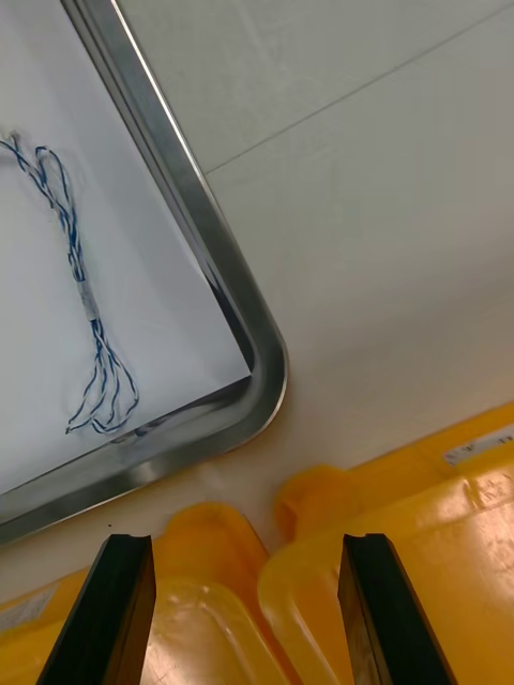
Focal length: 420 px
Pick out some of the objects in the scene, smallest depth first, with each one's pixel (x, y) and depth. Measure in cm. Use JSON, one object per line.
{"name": "yellow plastic bin", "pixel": [209, 626], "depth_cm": 16.9}
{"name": "metal tray", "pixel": [213, 425], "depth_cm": 19.4}
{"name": "white paper sheet", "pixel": [161, 314], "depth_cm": 21.0}
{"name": "blue and white string", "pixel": [110, 397], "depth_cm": 22.1}
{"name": "yellow plastic bin", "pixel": [453, 538], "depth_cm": 22.3}

